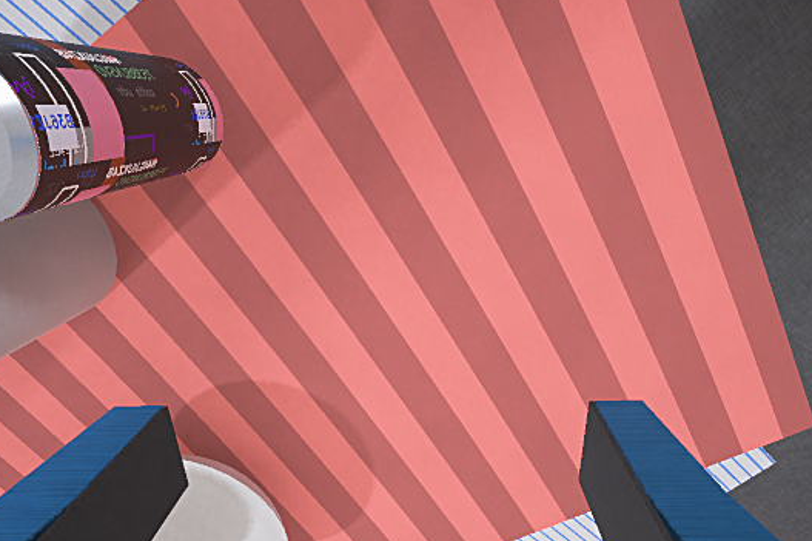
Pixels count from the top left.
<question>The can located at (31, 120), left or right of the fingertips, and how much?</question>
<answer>Left 103 millimetres.</answer>
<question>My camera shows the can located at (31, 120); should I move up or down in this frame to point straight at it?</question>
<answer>Up.</answer>
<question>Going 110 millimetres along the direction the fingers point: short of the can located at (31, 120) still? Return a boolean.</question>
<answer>False</answer>
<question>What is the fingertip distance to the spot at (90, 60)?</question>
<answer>About 180 millimetres.</answer>
